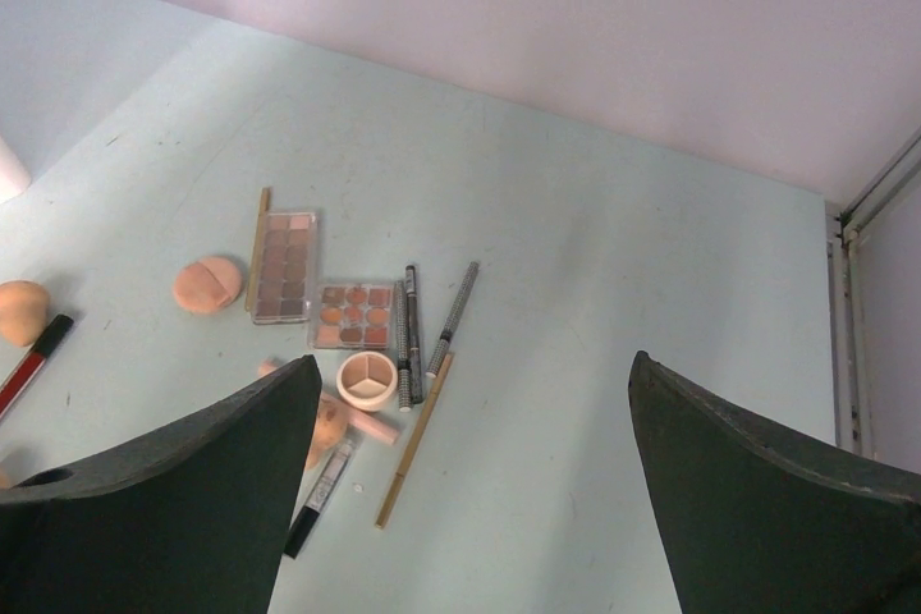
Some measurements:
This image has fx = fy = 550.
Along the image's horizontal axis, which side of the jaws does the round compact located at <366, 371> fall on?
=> left
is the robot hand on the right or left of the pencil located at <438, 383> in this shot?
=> right
